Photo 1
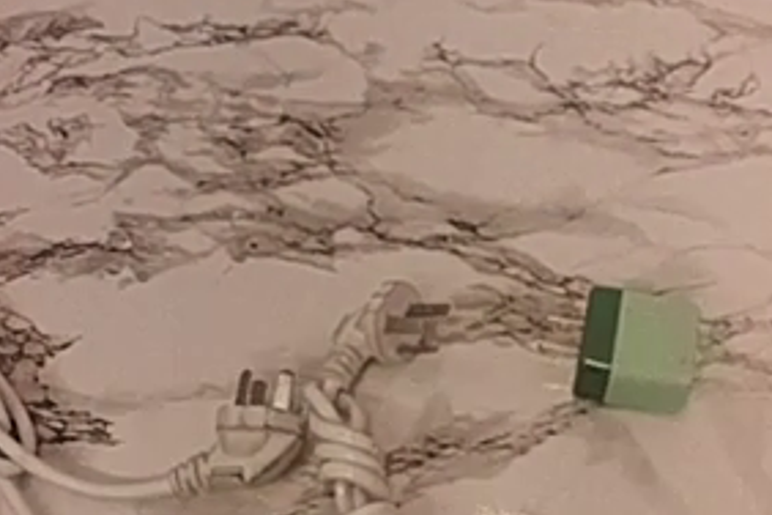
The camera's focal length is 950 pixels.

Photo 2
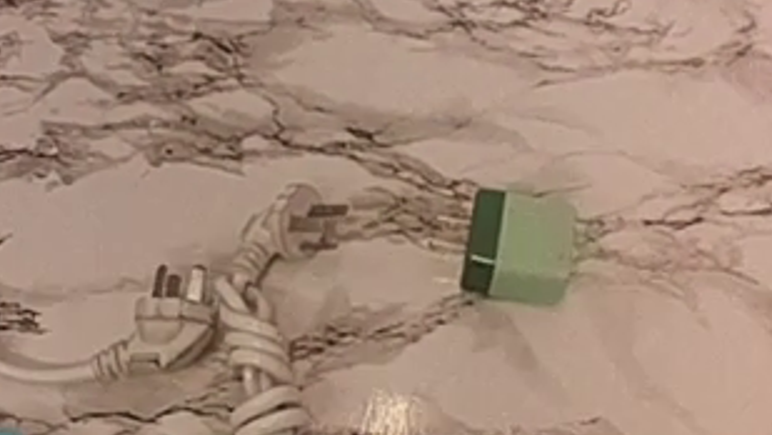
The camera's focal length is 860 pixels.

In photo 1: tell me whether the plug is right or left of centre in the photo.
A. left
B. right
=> A
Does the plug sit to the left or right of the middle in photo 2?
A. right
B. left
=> B
